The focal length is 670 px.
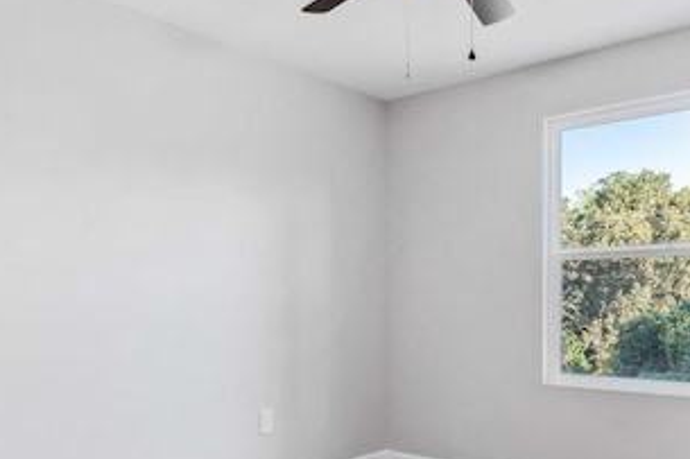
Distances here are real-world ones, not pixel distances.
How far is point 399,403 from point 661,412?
168cm

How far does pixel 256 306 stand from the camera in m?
3.68

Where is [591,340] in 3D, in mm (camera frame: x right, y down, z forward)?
(1345, 610, 3551)

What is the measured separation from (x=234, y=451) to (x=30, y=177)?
167 centimetres

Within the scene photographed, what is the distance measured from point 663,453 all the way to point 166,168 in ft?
9.28

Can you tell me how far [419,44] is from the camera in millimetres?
3570

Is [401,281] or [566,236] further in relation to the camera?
[401,281]

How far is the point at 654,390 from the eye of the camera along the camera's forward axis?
3.25 metres

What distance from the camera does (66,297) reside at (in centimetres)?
290

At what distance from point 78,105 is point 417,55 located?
1.75 metres

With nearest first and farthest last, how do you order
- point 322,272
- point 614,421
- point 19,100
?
point 19,100 < point 614,421 < point 322,272

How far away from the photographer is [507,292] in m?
3.88

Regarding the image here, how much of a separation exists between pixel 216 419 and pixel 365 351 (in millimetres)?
1227

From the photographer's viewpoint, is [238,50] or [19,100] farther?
[238,50]

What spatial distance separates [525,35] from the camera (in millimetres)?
3422

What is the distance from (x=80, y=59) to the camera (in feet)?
10.0

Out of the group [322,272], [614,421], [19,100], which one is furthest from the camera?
[322,272]

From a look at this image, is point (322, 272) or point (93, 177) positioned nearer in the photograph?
point (93, 177)

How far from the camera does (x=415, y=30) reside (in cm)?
339

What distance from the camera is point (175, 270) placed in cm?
332

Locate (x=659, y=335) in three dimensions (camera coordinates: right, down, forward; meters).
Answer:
(1.60, 0.55, 3.30)

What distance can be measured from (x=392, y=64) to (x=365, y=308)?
1.52m

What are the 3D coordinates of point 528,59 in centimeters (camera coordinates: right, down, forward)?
(102, -92, 379)
